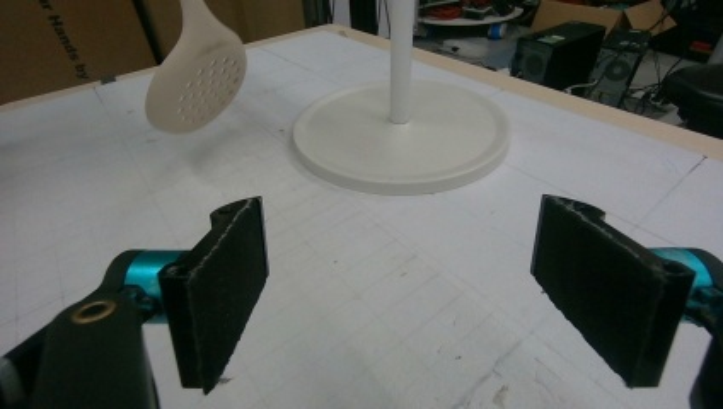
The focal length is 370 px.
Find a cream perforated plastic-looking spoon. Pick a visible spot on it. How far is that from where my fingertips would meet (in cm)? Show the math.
Where the fingertips would meet: at (390, 225), depth ≈ 11.2 cm
Cream perforated plastic-looking spoon: at (196, 80), depth ≈ 27.8 cm
Forward = object depth - fingertip depth = 27.8 - 11.2 = 16.6 cm
Right of the fingertips ≈ -13.3 cm
Down from the fingertips ≈ -9.9 cm
Distance = sqrt(forward^2 + right^2 + down^2) = sqrt(16.6^2 + (-13.3)^2 + (-9.9)^2) = 23.5 cm
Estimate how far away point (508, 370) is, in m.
0.177
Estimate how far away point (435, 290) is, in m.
0.216
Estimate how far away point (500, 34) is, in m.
2.606
